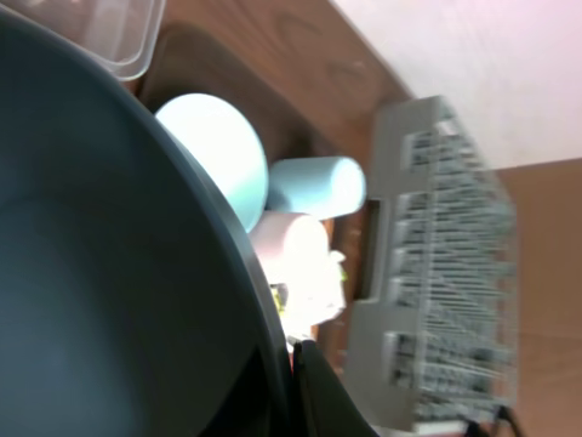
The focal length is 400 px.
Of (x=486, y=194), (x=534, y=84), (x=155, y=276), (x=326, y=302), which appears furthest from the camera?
(x=486, y=194)

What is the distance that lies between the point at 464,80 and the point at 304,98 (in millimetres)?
363

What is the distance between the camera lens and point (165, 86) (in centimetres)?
33.6

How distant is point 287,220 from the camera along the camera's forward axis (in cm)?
33.1

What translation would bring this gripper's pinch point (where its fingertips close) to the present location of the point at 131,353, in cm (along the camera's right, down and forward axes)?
(-4.5, 0.6, 2.0)

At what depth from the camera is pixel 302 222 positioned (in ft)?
1.077

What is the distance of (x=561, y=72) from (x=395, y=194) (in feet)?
1.215

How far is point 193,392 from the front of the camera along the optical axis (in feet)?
0.359

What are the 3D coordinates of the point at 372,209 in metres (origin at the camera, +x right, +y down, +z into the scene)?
(0.119, -0.013, 0.576)

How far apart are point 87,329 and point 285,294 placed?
0.263 meters

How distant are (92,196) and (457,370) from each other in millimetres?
763

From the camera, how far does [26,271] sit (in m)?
0.120

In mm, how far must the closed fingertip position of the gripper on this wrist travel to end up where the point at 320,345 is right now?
408

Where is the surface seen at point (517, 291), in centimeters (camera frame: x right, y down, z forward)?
(52.8, 17.1, 92.0)

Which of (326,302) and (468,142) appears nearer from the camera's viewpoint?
(326,302)

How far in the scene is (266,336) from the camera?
0.074 meters

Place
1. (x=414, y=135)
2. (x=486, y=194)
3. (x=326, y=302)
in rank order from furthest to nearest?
1. (x=486, y=194)
2. (x=414, y=135)
3. (x=326, y=302)

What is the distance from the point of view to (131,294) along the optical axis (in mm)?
112

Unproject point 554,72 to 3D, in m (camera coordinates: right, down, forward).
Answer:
(0.433, -0.240, 0.646)

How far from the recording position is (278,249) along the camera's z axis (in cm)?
33.2

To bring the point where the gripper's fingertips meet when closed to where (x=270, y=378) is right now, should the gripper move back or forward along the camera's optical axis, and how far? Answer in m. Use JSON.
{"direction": "back", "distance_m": 0.024}

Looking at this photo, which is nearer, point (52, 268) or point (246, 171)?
point (52, 268)

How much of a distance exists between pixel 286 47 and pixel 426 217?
0.279 metres

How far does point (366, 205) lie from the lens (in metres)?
0.583

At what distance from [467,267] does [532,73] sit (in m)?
0.352

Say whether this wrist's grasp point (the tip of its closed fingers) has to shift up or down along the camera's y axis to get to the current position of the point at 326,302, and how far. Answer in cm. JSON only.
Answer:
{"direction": "down", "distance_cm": 5.8}
